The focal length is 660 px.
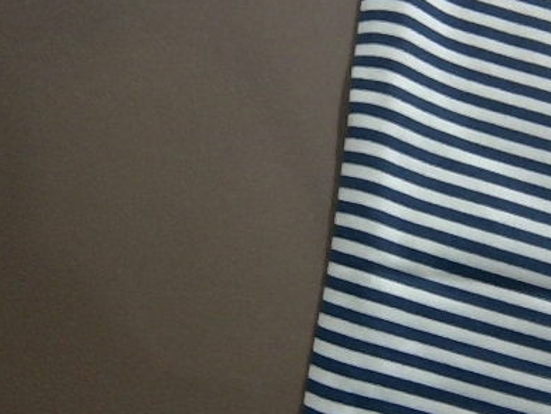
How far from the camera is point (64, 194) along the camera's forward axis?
0.169 m

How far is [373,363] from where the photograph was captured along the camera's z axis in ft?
0.548

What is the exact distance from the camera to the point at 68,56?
172 mm

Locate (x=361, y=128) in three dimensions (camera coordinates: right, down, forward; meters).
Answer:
(0.023, -0.021, 0.172)

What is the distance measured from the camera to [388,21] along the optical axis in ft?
0.573

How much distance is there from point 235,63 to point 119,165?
4.1 cm

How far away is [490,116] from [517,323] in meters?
0.055

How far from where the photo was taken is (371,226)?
169mm

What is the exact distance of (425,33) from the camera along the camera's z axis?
17.6 cm

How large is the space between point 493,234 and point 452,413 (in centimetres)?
4.6

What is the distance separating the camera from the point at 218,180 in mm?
171

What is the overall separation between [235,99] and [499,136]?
7.1 centimetres

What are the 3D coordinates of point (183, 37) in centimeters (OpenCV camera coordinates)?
(-2.4, -4.5, 17.4)

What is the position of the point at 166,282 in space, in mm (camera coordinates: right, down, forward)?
(-28, 19, 168)

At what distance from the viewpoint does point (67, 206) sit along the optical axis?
0.169m

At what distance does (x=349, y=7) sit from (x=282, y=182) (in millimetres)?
51

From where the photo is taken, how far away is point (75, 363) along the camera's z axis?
165 millimetres

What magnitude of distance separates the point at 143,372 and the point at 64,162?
0.187ft
